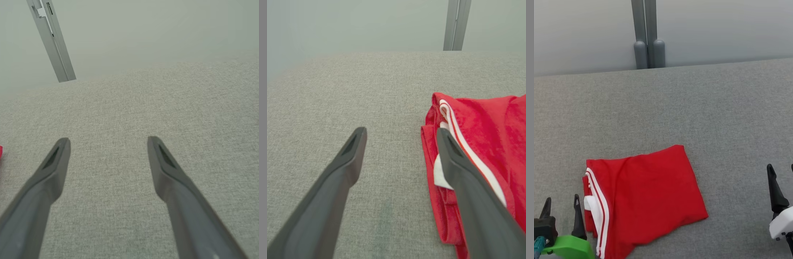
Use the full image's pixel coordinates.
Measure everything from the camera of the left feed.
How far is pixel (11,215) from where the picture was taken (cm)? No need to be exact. The depth at pixel (11,215) is 6 centimetres.
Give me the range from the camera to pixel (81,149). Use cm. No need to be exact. From the lens, pixel (81,149) is about 23 centimetres away.
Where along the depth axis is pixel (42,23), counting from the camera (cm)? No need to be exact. The estimated depth of pixel (42,23) from the camera is 59 centimetres.
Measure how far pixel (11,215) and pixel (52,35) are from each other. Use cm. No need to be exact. Straight-line distance, pixel (11,215) to pixel (52,35): 70 centimetres.
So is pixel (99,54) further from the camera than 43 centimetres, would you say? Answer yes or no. Yes
